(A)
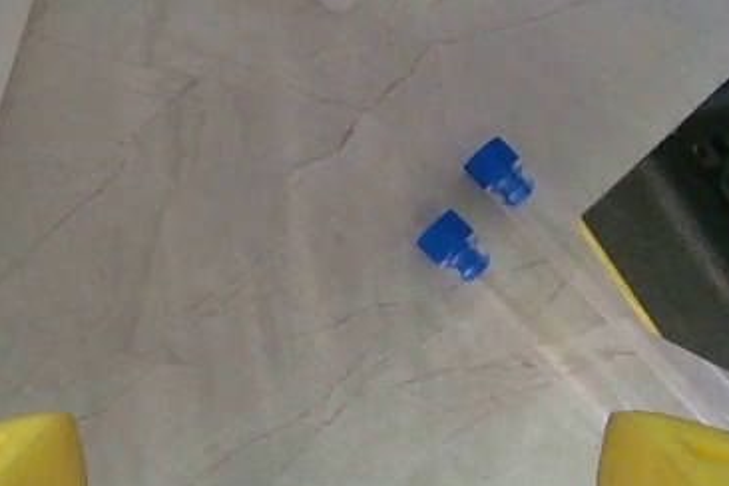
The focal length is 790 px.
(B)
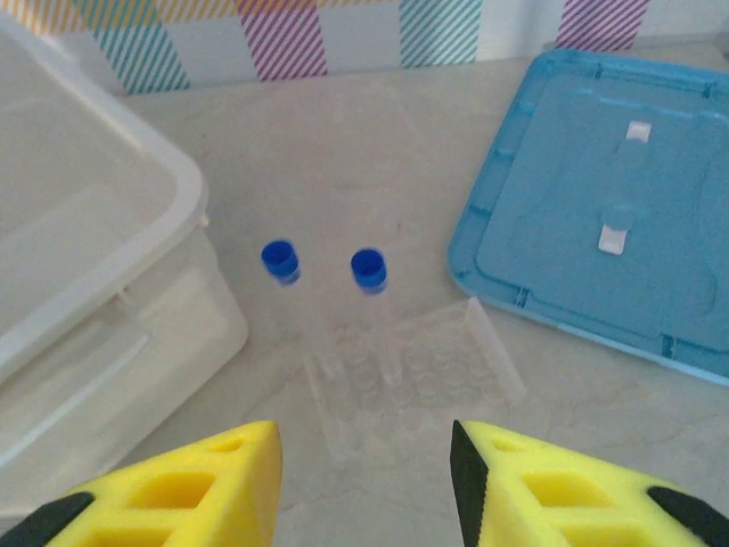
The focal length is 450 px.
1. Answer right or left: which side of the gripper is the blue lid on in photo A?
right
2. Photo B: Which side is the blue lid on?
right
